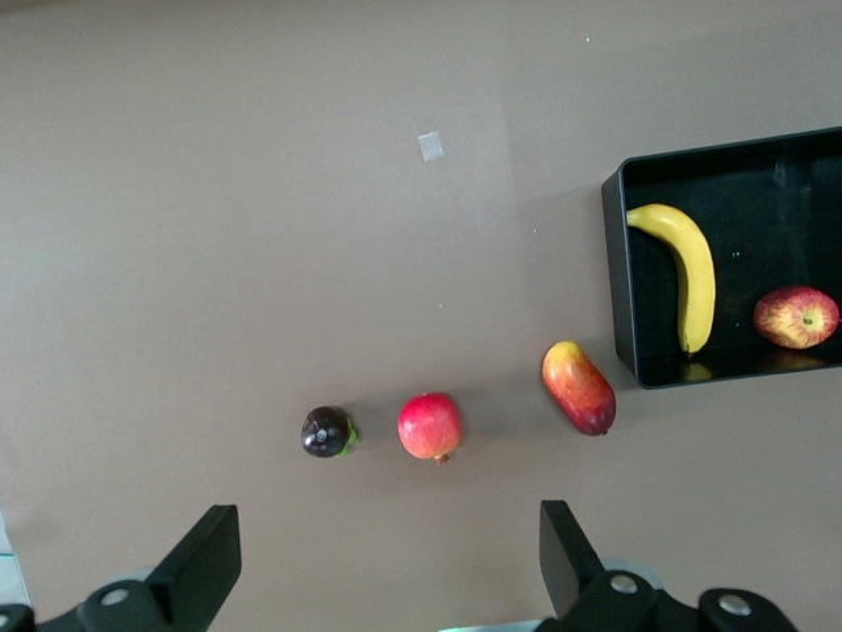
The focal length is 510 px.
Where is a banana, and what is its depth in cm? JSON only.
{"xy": [665, 223], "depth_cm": 57.5}
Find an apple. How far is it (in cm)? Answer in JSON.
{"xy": [796, 316], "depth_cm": 55.8}
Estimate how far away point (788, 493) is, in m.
0.646
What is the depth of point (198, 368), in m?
0.666
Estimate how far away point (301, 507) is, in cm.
68.7
